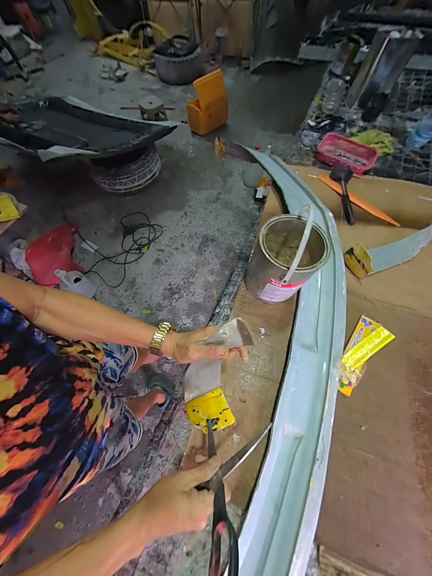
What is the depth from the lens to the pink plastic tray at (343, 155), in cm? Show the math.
Opposite edges: (319, 143), (373, 165)
Physical span across the view ~ 25.5 cm
Apparent span = sqrt((373 - 319)**2 + (165 - 143)**2) = 58 px
Focal length ~ 200 px
Depth = focal length * physical span / apparent span = 200 * 25.5 / 58 = 87.9 cm
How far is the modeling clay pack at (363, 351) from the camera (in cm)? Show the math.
Opposite edges: (387, 329), (338, 391)
Physical span across the view ~ 20.6 cm
Apparent span = sqrt((387 - 338)**2 + (391 - 329)**2) = 79 px
Depth = focal length * physical span / apparent span = 200 * 20.6 / 79 = 52.2 cm
